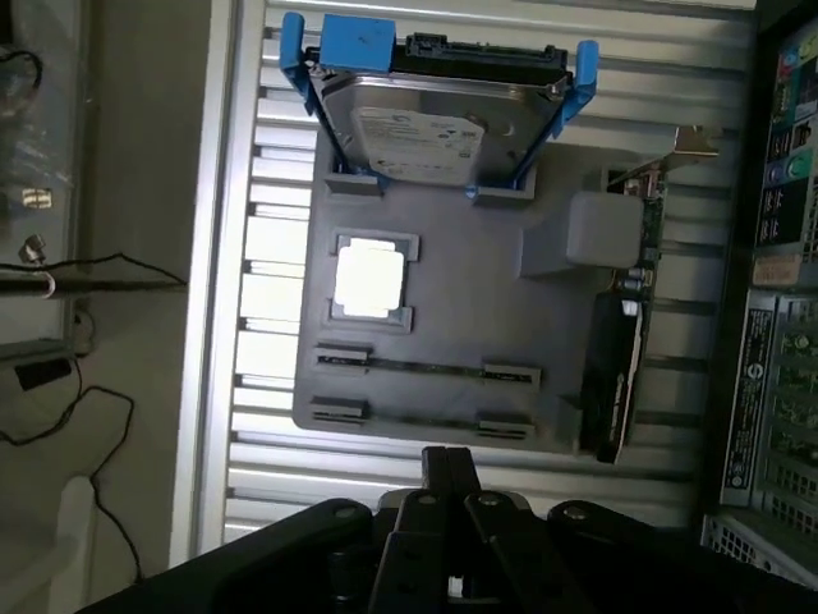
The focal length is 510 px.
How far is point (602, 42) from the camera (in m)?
0.337
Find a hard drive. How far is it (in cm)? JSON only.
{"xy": [430, 109], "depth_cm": 21.0}
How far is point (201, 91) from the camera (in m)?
1.166
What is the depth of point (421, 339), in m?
0.337
